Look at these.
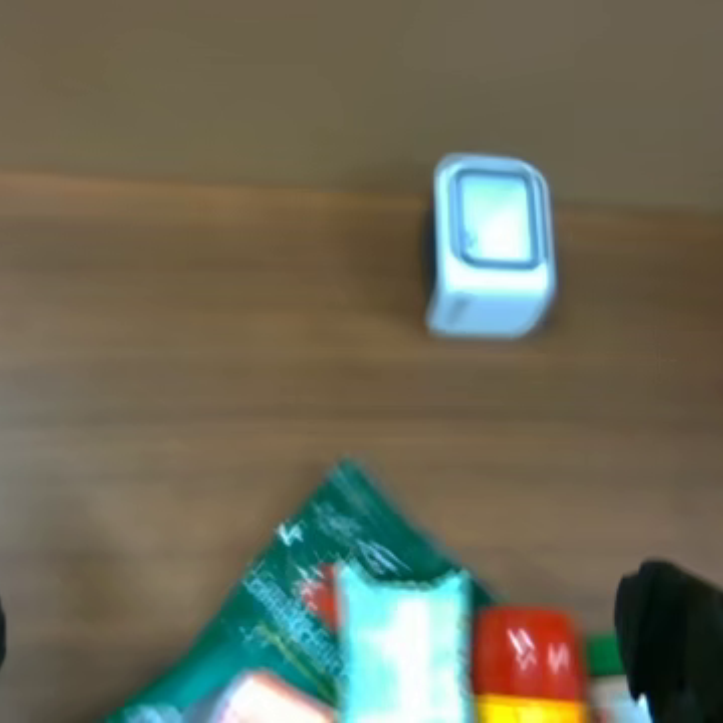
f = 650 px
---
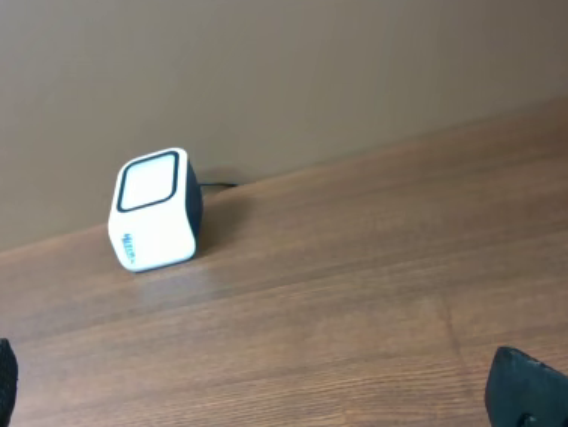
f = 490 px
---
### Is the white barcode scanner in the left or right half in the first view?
Right

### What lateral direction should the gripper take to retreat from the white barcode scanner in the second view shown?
Right

